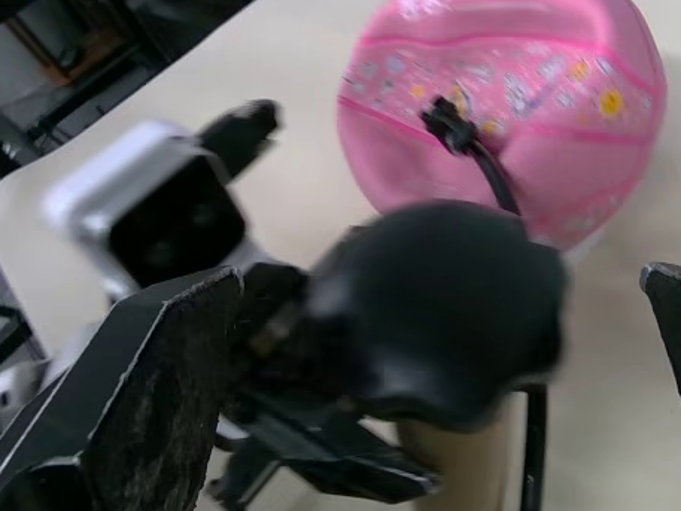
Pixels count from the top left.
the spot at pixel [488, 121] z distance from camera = 28.2 cm
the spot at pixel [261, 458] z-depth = 18.1 cm
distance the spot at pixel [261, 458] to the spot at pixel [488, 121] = 18.9 cm
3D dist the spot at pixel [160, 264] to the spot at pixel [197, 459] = 11.1 cm
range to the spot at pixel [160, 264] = 18.4 cm
